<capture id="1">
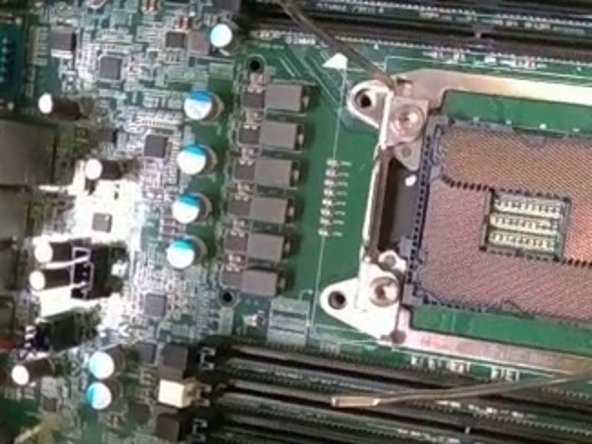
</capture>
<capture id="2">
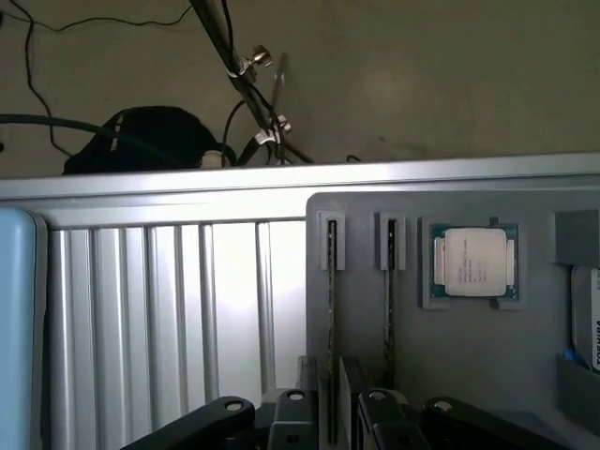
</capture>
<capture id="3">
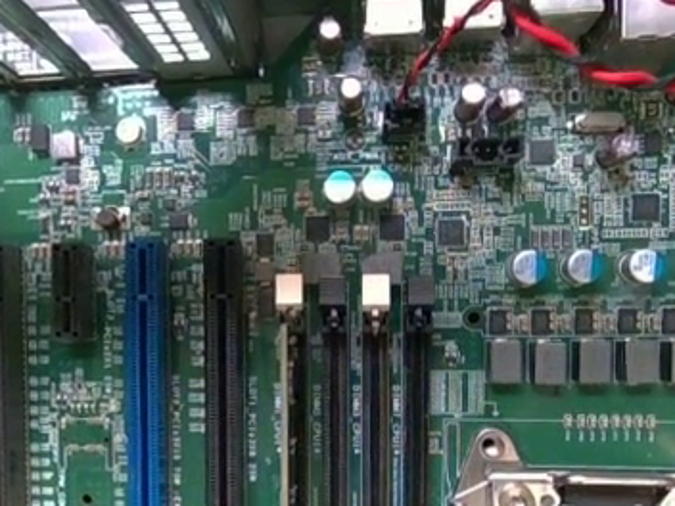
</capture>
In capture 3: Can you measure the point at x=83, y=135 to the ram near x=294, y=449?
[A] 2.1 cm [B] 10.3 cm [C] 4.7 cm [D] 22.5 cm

[B]

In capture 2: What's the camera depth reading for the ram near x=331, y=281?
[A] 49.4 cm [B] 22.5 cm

[B]

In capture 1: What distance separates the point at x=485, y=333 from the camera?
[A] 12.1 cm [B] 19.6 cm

[B]

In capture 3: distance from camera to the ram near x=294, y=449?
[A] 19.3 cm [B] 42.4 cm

[A]

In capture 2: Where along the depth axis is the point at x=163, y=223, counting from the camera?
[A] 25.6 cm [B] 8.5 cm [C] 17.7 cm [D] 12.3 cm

[A]

